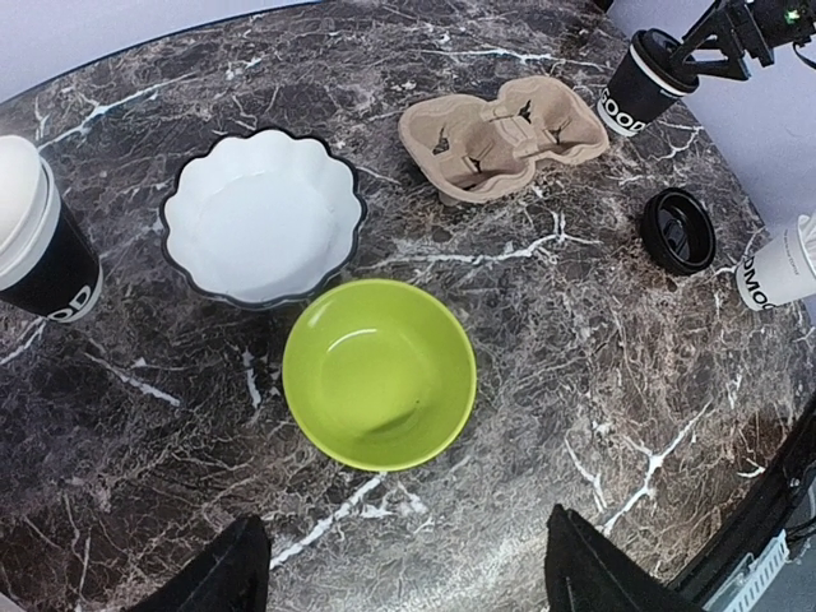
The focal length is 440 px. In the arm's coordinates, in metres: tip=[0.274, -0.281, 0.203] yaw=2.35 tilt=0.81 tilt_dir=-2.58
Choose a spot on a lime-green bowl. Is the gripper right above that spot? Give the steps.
Lime-green bowl: pixel (378, 357)
Spot straight below the gripper: (342, 493)
Error right in the picture ≈ 0.021 m
Error up in the picture ≈ 0.090 m
Picture right, in the arm's axes = (cos(yaw), sin(yaw)) = (cos(2.35), sin(2.35)) = (-0.703, 0.711)
Picture up, in the arm's axes = (-sin(yaw), cos(yaw)) = (-0.711, -0.703)
Move = error right × picture right + error up × picture up = 0.021 × (-0.703, 0.711) + 0.090 × (-0.711, -0.703) = (-0.079, -0.048) m
Target = tip + move = (0.274, -0.281) + (-0.079, -0.048) = (0.195, -0.329) m
Length of the move = √((-0.079)² + (-0.048)²) = 0.092 m
Lined up (within 0.02 m)? 0.092 ≥ 0.02, so no
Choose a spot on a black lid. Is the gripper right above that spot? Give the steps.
Black lid: pixel (678, 236)
Spot straight below the gripper: (342, 493)
Error right in the picture ≈ 0.326 m
Error up in the picture ≈ 0.218 m
Picture right, in the arm's axes = (cos(yaw), sin(yaw)) = (cos(2.35), sin(2.35)) = (-0.703, 0.711)
Picture up, in the arm's axes = (-sin(yaw), cos(yaw)) = (-0.711, -0.703)
Move = error right × picture right + error up × picture up = 0.326 × (-0.703, 0.711) + 0.218 × (-0.711, -0.703) = (-0.384, 0.079) m
Target = tip + move = (0.274, -0.281) + (-0.384, 0.079) = (-0.110, -0.202) m
Length of the move = √((-0.384)² + 0.079²) = 0.392 m
Lined up (within 0.02 m)? 0.392 ≥ 0.02, so no
